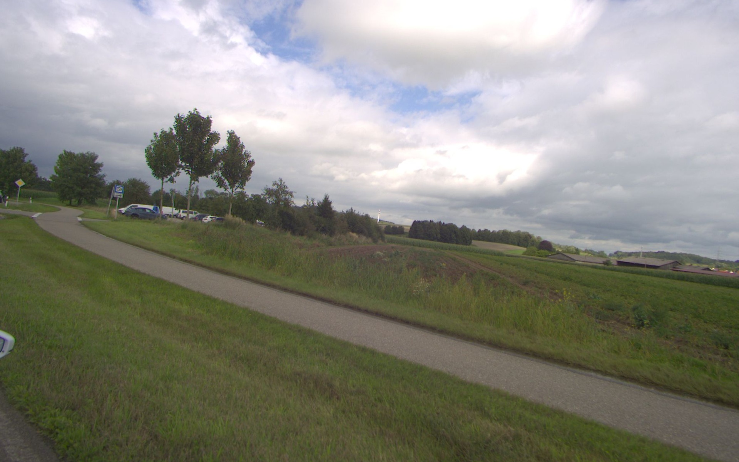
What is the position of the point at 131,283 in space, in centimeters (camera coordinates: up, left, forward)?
(-86, 505, 803)

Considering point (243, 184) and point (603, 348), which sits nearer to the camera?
point (603, 348)

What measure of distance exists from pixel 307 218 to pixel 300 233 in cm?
263

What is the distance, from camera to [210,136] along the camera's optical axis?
77.6ft

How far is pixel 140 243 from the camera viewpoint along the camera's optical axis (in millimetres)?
17285

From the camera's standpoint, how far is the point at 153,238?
19.7m

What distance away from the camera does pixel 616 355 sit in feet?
22.8

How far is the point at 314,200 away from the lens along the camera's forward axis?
4893 centimetres

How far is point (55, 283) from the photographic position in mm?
7216

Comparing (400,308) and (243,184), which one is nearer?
(400,308)

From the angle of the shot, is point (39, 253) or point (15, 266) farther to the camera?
point (39, 253)

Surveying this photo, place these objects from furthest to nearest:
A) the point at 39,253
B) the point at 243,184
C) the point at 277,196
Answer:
the point at 277,196
the point at 243,184
the point at 39,253

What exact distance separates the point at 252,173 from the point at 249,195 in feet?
80.2

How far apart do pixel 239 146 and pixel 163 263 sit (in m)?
20.6

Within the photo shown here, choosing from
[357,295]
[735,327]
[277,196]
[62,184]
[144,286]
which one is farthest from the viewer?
[62,184]

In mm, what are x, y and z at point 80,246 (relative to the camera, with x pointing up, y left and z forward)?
(-161, 10424, 13612)

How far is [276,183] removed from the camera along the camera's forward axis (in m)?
38.4

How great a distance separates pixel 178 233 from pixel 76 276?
1399cm

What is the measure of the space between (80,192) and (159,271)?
83425mm

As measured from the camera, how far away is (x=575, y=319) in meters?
8.54

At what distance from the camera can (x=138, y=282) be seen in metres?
8.18

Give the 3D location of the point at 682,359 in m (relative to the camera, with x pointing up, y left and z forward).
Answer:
(-2.08, -5.68, 6.94)

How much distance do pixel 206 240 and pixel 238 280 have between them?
8.32 m
